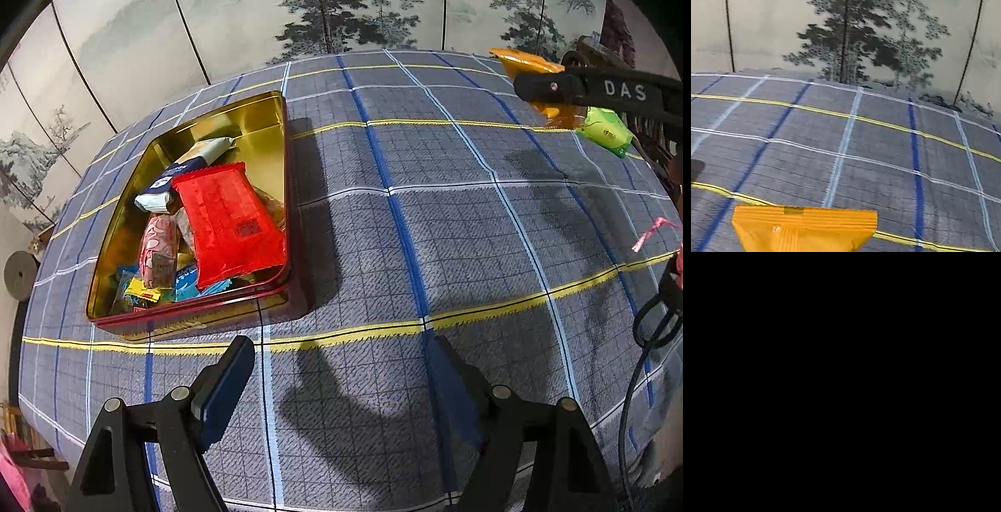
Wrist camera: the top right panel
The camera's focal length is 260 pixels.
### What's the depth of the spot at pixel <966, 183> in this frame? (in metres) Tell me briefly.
Approximately 0.333 m.

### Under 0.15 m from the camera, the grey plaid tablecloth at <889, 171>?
no

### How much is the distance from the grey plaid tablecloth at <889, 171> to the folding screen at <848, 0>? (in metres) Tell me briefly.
Roughly 0.726 m.

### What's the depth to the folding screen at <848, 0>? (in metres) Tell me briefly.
Somewhere near 0.841 m.

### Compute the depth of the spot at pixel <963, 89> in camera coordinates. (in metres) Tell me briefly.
Close to 1.006 m.

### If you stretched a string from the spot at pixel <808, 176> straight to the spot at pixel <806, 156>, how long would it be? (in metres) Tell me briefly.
0.038 m or so.

